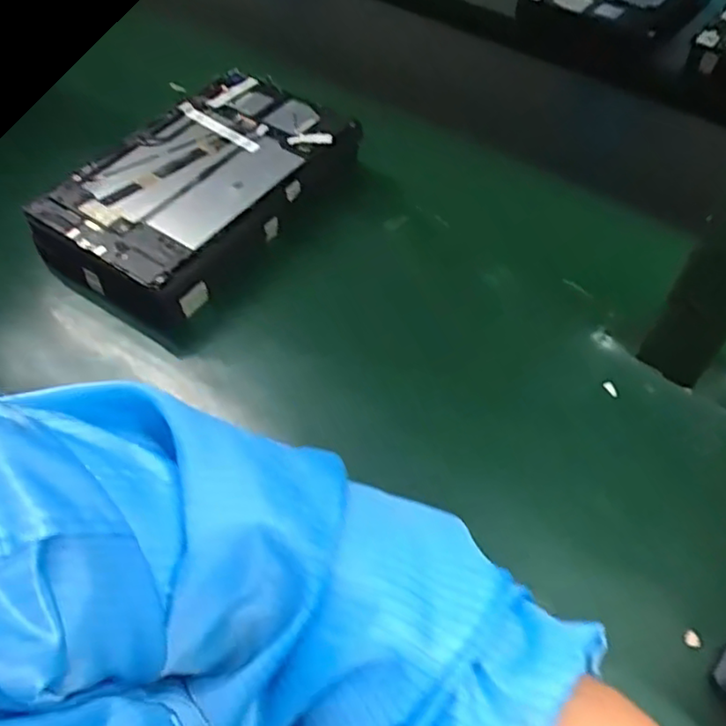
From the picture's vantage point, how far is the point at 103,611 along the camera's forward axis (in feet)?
0.671

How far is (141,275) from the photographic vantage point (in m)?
0.440

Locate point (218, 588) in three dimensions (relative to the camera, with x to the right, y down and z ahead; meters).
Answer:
(-0.051, 0.079, 0.229)

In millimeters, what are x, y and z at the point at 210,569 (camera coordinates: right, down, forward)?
(-53, 71, 227)

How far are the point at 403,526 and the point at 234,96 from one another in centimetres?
42.1

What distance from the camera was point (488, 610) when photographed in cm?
23.7

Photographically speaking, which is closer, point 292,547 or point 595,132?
point 292,547

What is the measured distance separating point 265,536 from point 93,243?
0.317 meters

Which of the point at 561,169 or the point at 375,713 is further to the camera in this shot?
the point at 561,169

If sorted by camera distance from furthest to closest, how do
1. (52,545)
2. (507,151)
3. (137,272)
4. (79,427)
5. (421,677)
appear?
(507,151) > (137,272) > (79,427) > (421,677) > (52,545)

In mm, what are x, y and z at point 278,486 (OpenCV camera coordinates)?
(-31, 46, 242)

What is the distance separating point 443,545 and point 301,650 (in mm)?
68

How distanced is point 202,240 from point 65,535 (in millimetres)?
305

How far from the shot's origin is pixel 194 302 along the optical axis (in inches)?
18.51

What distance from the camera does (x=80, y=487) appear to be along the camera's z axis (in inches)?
8.09

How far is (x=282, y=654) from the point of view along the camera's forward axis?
0.236 meters

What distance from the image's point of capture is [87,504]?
0.204 metres

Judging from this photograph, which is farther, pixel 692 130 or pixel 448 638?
pixel 692 130

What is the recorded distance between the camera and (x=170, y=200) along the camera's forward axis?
1.622 feet

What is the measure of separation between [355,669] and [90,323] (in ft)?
1.170

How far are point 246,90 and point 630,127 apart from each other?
0.458m

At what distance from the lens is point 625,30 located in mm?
704

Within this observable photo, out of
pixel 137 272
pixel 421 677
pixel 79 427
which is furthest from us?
pixel 137 272
